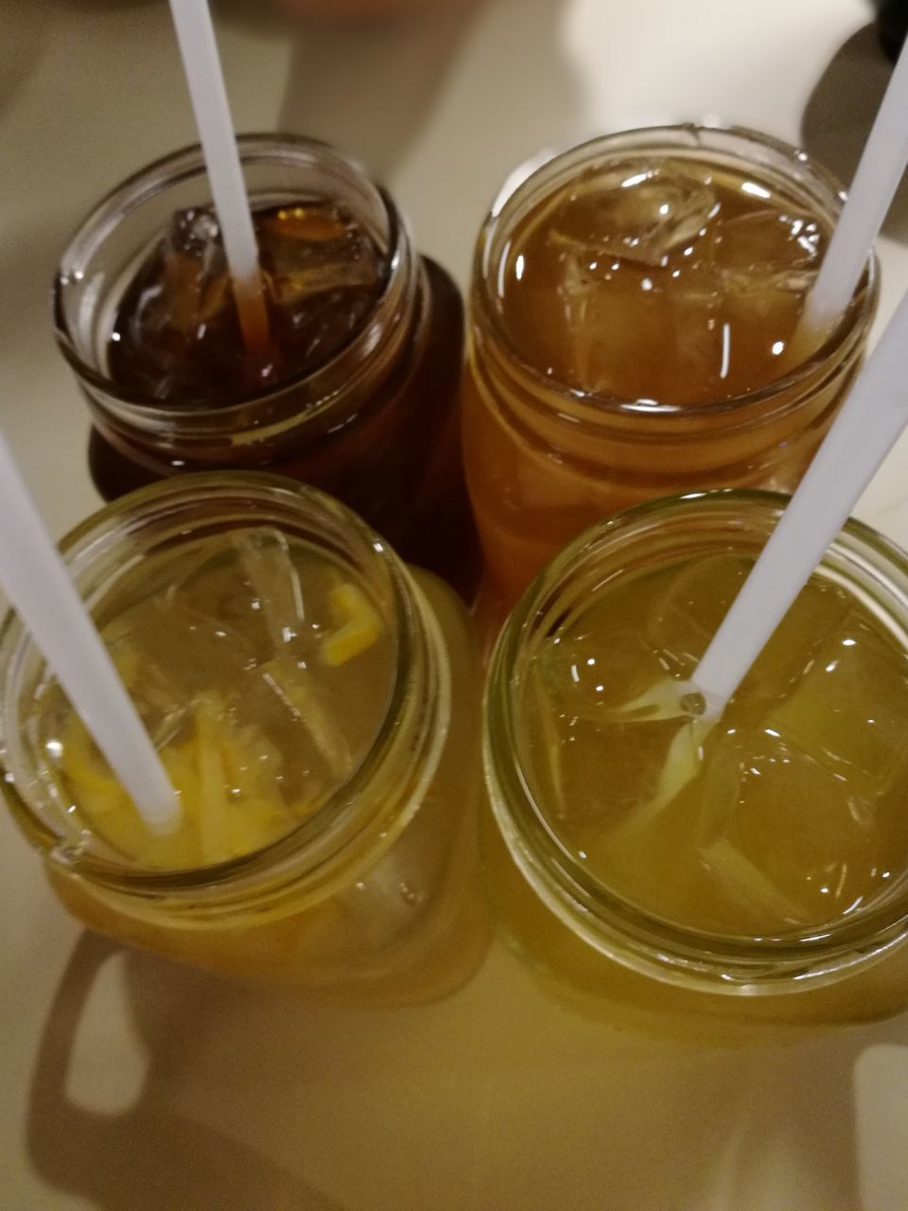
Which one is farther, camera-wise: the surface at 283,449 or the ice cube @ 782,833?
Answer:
The surface at 283,449.
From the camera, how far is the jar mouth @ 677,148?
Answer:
32.7 cm.
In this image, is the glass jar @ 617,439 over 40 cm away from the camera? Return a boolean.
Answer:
False
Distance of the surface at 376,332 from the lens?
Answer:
31.3 cm.
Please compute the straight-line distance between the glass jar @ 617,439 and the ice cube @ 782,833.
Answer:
7.0 cm.
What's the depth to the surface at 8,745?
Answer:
28.1 cm.
